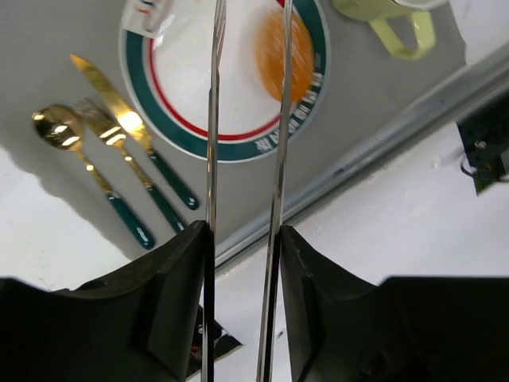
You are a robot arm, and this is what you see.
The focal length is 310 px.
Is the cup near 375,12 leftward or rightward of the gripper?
I'm going with right.
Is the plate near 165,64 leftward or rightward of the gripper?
I'm going with left.
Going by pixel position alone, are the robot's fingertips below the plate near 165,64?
Yes.
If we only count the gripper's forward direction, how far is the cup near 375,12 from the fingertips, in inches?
8.2 in or so.
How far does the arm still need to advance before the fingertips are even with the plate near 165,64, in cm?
Around 20.8 cm forward.
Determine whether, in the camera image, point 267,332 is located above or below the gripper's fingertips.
Point 267,332 appears below the gripper's fingertips in the camera image.
